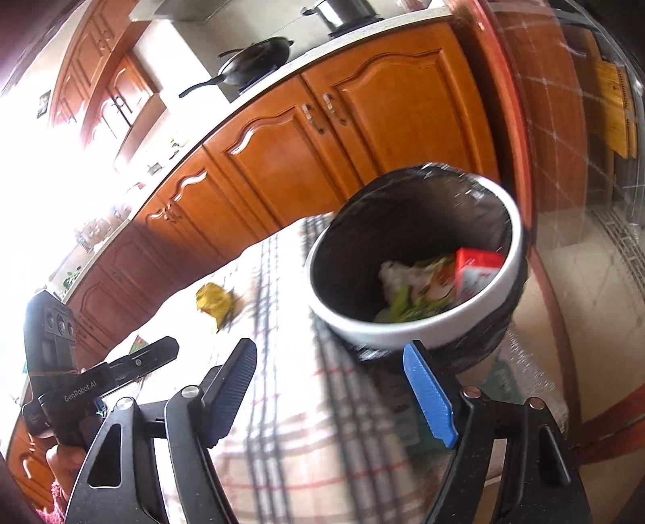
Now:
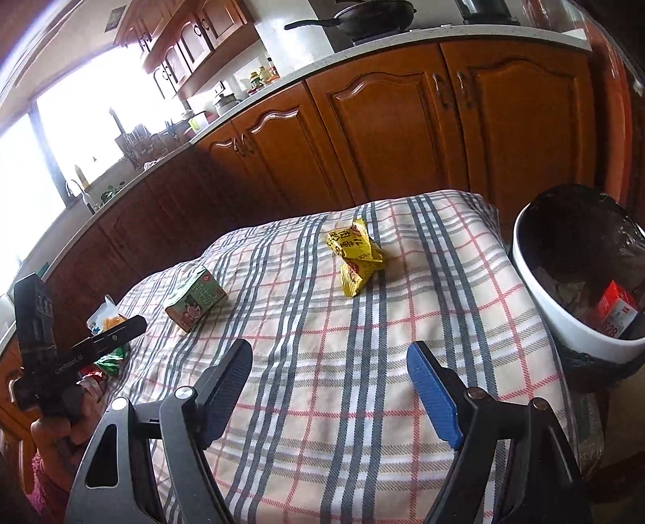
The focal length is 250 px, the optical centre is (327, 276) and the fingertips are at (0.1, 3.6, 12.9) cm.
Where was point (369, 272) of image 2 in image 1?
[223, 313]
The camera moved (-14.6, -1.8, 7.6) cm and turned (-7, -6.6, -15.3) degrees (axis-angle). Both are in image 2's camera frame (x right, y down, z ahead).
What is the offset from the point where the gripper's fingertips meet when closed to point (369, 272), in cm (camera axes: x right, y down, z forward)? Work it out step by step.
Match in image 1: (223, 313)
Lens distortion: too large to triangulate
Depth by eye ~ 23.0 cm
Right of the camera = (x - centre x) * depth / focal length = (369 - 327) * 23.0 / 250 = 3.9 cm
Down from the camera = (y - centre y) * depth / focal length = (272 - 276) * 23.0 / 250 = -0.4 cm
Offset = (right, down, depth) - fingertips = (3.9, -0.4, 23.0) - (0.1, 3.6, 12.9) = (3.8, -4.0, 10.1) cm
Would closing now pinch that exact spot? no
